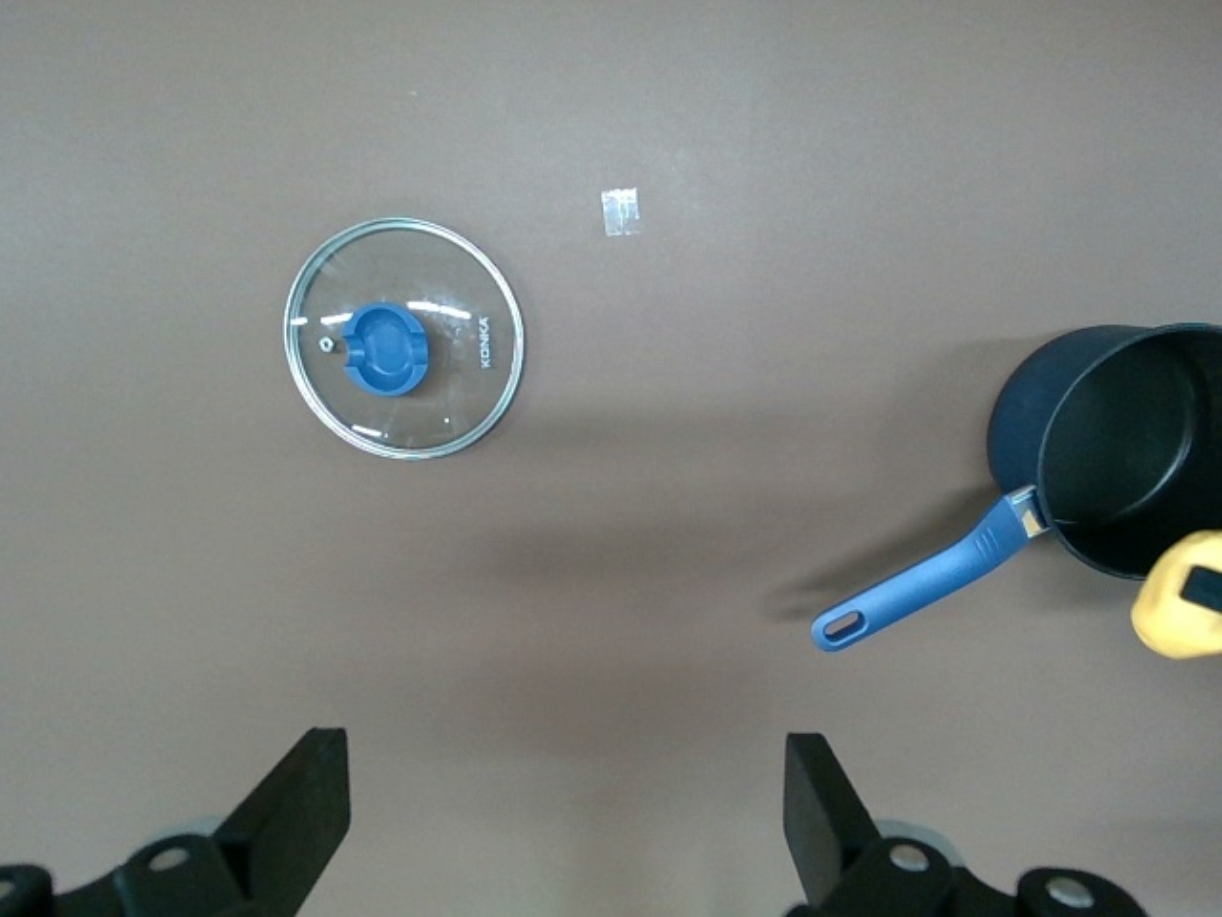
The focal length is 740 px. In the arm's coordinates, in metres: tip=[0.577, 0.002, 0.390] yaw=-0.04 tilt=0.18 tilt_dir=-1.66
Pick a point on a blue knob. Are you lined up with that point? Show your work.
Blue knob: pixel (384, 335)
Where the gripper would land: (607, 406)
Offset right in the picture ≈ -0.145 m
Offset up in the picture ≈ 0.059 m
Picture right, in the arm's axes = (cos(yaw), sin(yaw)) = (cos(-0.04), sin(-0.04)) = (0.999, -0.040)
Picture up, in the arm's axes = (-sin(yaw), cos(yaw)) = (0.040, 0.999)
Move = offset right · picture right + offset up · picture up = -0.145 · (0.999, -0.040) + 0.059 · (0.040, 0.999) = (-0.142, 0.065) m
Target = tip + move = (0.577, 0.002) + (-0.142, 0.065) = (0.435, 0.067) m
Length of the move = √((-0.142)² + 0.065²) = 0.156 m
Lined up (within 0.02 m)? 0.156 ≥ 0.02, so no
